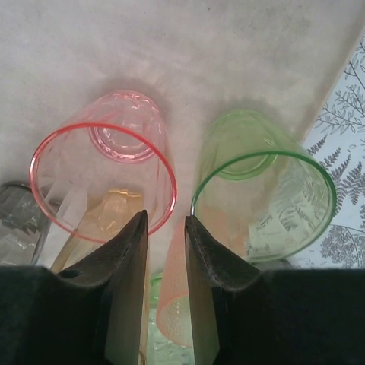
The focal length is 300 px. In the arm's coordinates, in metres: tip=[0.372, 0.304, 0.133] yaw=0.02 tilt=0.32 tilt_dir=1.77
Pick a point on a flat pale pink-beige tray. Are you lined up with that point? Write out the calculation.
Flat pale pink-beige tray: pixel (40, 62)
Going straight down, the gripper lands at: (176, 132)
Offset right in the image ~ -0.102 m
Offset up in the image ~ 0.054 m
Image right, in the arm's axes = (cos(yaw), sin(yaw)) = (cos(0.02), sin(0.02)) = (1.000, 0.020)
Image up, in the arm's axes = (-sin(yaw), cos(yaw)) = (-0.020, 1.000)
Move = offset right * image right + offset up * image up = -0.102 * (1.000, 0.020) + 0.054 * (-0.020, 1.000) = (-0.103, 0.052) m
New position = tip + move = (0.372, 0.304) + (-0.103, 0.052) = (0.269, 0.356) m
Distance to move = sqrt((-0.103)**2 + 0.052**2) = 0.115 m
Lined up (within 0.02 m)? 0.115 >= 0.02, so no
